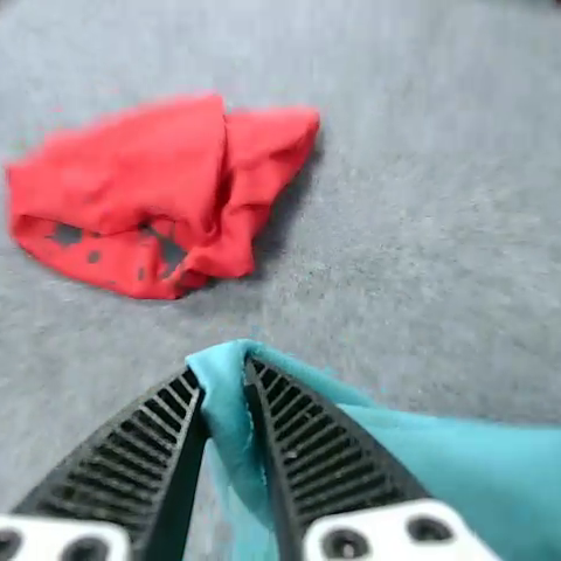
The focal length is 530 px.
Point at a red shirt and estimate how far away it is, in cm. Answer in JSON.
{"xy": [159, 193], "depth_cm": 32.7}
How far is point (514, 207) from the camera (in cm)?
35.5
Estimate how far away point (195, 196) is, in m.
0.32
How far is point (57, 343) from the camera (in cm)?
34.5
